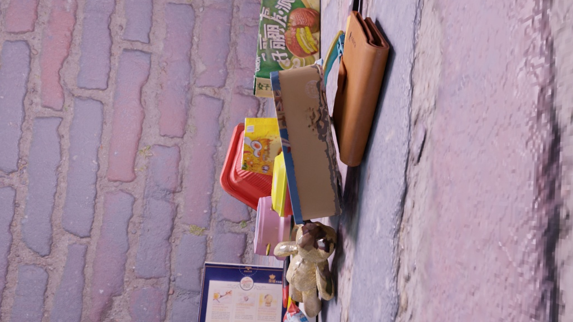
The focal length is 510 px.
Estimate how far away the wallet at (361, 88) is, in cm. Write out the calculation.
Edges: (370, 18), (344, 164)
Real size across the line of sight ≈ 15.5 cm
Size in the image = √((370 − 344)² + (164 − 18)²) = 148 px
Depth = focal length × real size ÷ size in the image = 510 × 15.5 ÷ 148 = 53.4 cm
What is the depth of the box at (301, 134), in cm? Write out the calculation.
Edges: (296, 68), (321, 218)
Real size across the line of sight ≈ 17.1 cm
Size in the image = √((321 − 296)² + (218 − 68)²) = 152 px
Depth = focal length × real size ÷ size in the image = 510 × 17.1 ÷ 152 = 57.4 cm
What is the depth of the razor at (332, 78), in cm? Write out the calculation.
Edges: (342, 30), (329, 114)
Real size across the line of sight ≈ 12.0 cm
Size in the image = √((342 − 329)² + (114 − 30)²) = 85 px
Depth = focal length × real size ÷ size in the image = 510 × 12.0 ÷ 85 = 72.0 cm
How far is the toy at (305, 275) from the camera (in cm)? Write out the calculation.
Edges: (312, 221), (309, 317)
Real size across the line of sight ≈ 12.1 cm
Size in the image = √((312 − 309)² + (317 − 221)²) = 96 px
Depth = focal length × real size ÷ size in the image = 510 × 12.1 ÷ 96 = 64.3 cm
